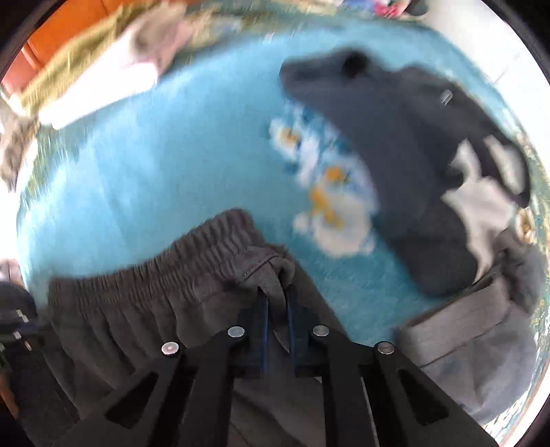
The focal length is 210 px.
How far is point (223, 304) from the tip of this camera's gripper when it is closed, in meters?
0.043

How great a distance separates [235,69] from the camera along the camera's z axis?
0.775 ft

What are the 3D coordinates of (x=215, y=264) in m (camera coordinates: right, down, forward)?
(-0.045, 0.020, 0.156)

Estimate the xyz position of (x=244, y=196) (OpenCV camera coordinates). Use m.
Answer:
(-0.028, -0.037, 0.189)

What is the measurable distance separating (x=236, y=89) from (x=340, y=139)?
15.0 centimetres

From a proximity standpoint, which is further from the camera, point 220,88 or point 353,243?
point 220,88

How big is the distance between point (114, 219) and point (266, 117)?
0.202 meters

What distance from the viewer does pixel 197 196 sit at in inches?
7.41

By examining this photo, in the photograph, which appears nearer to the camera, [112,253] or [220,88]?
[112,253]

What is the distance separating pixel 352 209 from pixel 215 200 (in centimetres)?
12.7

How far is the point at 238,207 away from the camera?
0.612 feet

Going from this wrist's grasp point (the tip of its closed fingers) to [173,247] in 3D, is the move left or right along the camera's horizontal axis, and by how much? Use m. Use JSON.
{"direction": "left", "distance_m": 0.083}

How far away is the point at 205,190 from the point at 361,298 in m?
0.173

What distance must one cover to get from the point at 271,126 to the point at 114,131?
224 mm

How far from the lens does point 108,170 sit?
7.66 inches

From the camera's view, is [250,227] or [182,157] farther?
[182,157]

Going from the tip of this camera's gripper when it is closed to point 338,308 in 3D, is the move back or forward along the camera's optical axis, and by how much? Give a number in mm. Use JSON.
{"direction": "forward", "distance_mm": 40}

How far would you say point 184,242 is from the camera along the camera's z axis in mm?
158

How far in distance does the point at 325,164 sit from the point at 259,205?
0.255ft

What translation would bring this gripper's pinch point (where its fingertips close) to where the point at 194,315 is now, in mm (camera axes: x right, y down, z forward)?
(-64, 24, 21)

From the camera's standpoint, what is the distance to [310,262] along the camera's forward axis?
17.8cm

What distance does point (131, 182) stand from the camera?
191 millimetres

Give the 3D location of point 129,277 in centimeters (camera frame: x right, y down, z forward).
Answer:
(-13.3, 3.7, 16.0)

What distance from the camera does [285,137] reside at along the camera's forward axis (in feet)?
0.675

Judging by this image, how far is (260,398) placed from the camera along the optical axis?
0.130 metres
